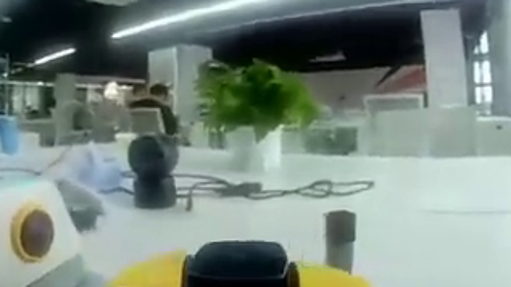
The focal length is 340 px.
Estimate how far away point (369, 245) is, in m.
0.387
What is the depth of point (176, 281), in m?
0.084
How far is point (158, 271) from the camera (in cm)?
8.9
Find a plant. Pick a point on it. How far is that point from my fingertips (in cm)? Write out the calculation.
Where the fingertips would meet: at (283, 235), depth ≈ 12.8 cm
Plant: at (258, 95), depth ≈ 90.6 cm
Forward = object depth - fingertip depth = 90.6 - 12.8 = 77.8 cm
Right of the fingertips ≈ -0.2 cm
Down from the fingertips ≈ -5.7 cm
Total distance = √(forward² + right² + down²) = √(77.8² + (-0.2)² + (-5.7)²) = 78.0 cm
